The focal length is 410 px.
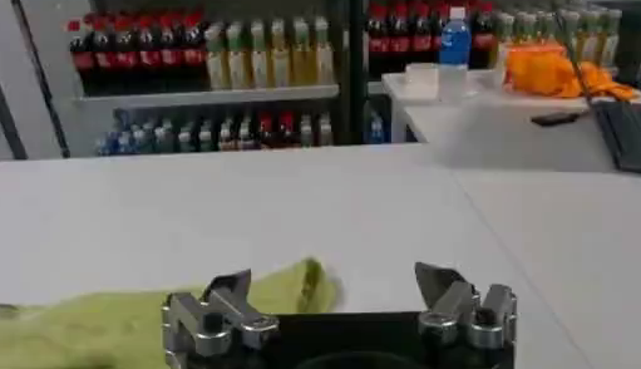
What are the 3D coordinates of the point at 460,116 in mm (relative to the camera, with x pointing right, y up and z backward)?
(297, 144, -862)

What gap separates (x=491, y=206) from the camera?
1.724 feet

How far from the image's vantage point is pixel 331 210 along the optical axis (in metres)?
0.530

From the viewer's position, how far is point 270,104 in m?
1.547

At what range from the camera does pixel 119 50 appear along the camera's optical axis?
1.310 m

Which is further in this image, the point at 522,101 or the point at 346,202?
the point at 522,101

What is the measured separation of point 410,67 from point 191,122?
2.753 feet

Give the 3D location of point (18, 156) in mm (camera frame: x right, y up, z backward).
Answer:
(-1514, 141, -2042)

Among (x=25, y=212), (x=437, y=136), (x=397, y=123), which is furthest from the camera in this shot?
(x=397, y=123)

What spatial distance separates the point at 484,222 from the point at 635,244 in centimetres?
15.8

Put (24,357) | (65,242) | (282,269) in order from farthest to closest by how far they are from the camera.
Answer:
(65,242), (282,269), (24,357)

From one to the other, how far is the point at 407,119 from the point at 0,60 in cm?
196.5

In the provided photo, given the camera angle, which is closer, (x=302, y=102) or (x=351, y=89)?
(x=351, y=89)

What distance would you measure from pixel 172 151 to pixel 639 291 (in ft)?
4.446

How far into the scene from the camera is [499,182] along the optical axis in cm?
58.2

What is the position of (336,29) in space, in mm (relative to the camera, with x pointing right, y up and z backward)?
(52, 485, -1288)

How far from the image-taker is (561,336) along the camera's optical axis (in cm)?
33.4

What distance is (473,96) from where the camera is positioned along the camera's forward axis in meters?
0.991

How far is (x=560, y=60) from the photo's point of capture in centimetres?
98.4

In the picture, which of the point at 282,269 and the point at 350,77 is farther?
the point at 350,77

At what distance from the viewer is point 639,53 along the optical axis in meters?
1.412

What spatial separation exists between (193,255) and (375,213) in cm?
22.4

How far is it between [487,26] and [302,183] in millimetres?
1113
